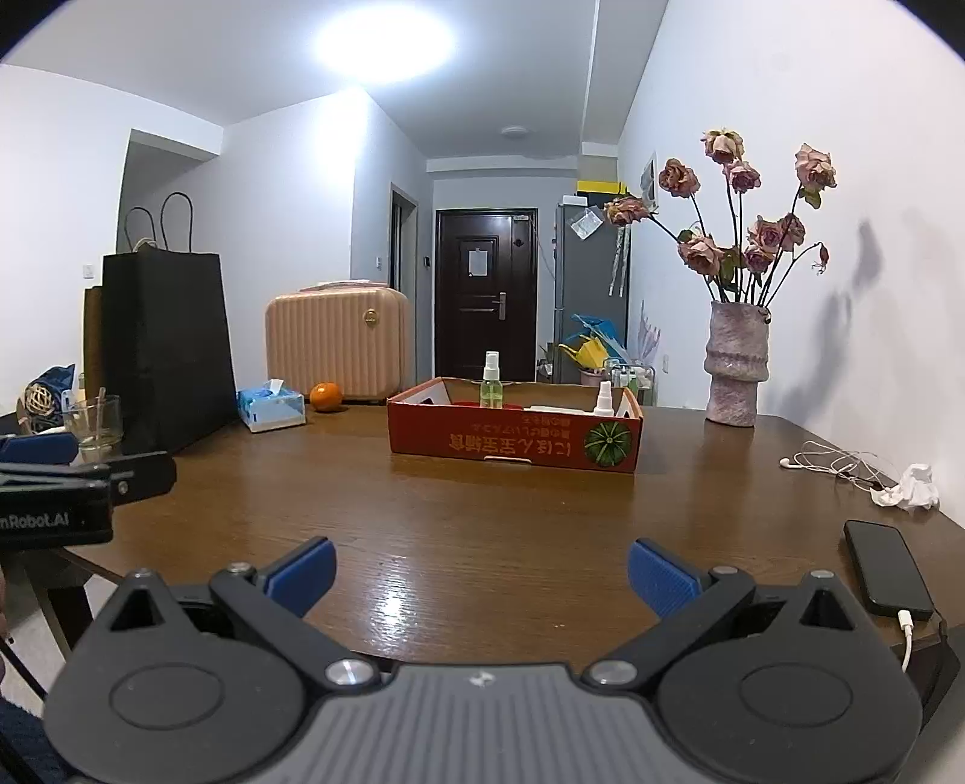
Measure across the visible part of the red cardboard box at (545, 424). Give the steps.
True size: about 31.8 cm
Endpoints: (387, 411), (642, 432)
Apparent size = sqrt((642 - 387)^2 + (432 - 411)^2) = 256 px
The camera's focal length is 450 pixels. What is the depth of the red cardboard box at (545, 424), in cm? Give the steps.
Distance = focal length * true size / apparent size = 450 * 31.8 / 256 = 55.9 cm
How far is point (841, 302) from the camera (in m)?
0.617
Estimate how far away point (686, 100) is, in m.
1.345
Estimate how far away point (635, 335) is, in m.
2.812
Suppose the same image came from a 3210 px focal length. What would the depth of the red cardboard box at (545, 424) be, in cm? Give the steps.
Distance = focal length * true size / apparent size = 3210 * 31.8 / 256 = 398.7 cm
